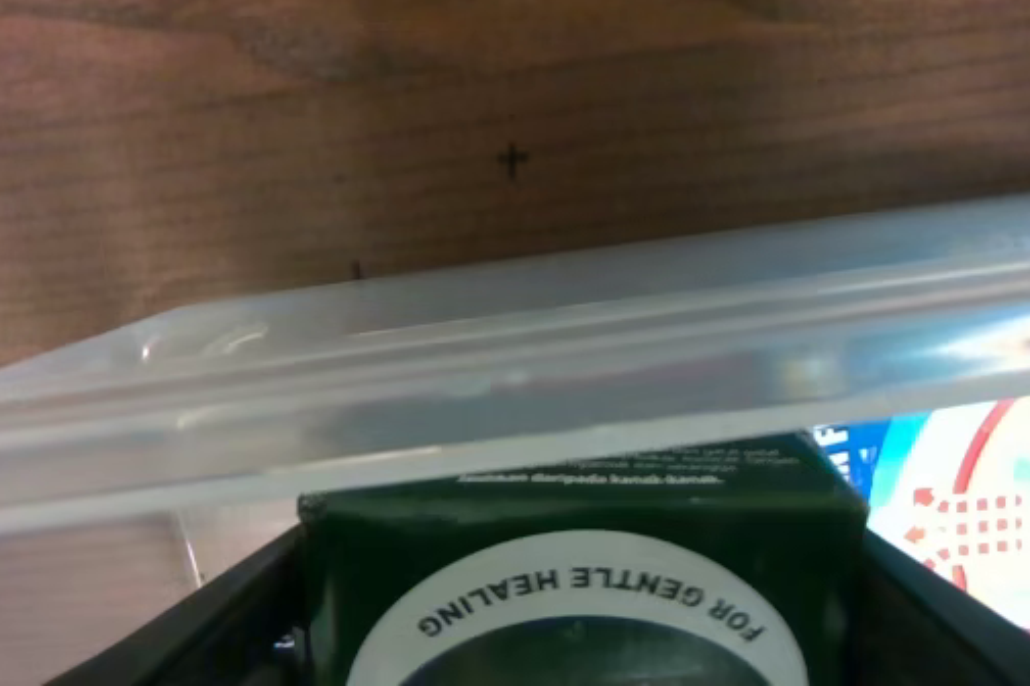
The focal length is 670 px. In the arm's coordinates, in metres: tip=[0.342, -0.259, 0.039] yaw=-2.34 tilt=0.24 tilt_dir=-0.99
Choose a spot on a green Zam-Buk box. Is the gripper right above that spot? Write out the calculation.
Green Zam-Buk box: at (640, 570)
Going straight down, the gripper lands at: (555, 554)
Gap right in the picture ≈ 0.009 m
Gap up in the picture ≈ 0.011 m (measured in the arm's xy plane; from this camera angle, the point appears below the landing spot)
Picture right, in the arm's axes = (cos(yaw), sin(yaw)) = (cos(-2.34), sin(-2.34)) = (-0.696, -0.718)
Picture up, in the arm's axes = (-sin(yaw), cos(yaw)) = (0.718, -0.696)
Move = gap right × picture right + gap up × picture up = 0.009 × (-0.696, -0.718) + 0.011 × (0.718, -0.696) = (0.002, -0.014) m
Target = tip + move = (0.342, -0.259) + (0.002, -0.014) = (0.344, -0.273) m
Length of the move = √(0.002² + (-0.014)²) = 0.014 m
Lined up (within 0.02 m)? 0.014 < 0.02, so yes
